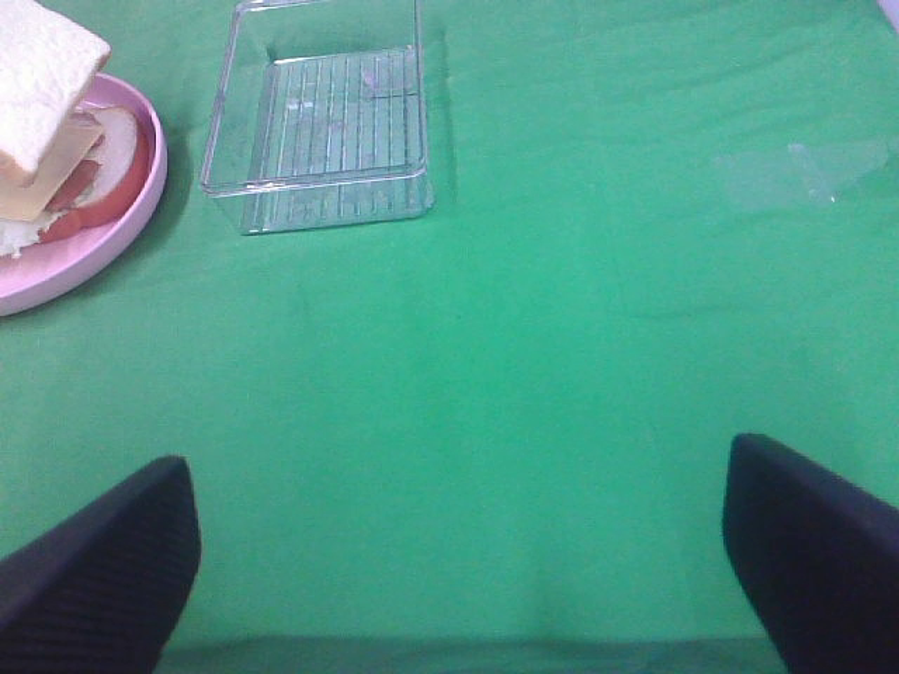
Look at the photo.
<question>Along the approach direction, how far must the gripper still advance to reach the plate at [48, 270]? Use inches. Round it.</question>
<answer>12in</answer>
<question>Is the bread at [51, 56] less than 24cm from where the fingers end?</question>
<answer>No</answer>
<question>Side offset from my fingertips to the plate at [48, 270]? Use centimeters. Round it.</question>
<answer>24cm to the left</answer>
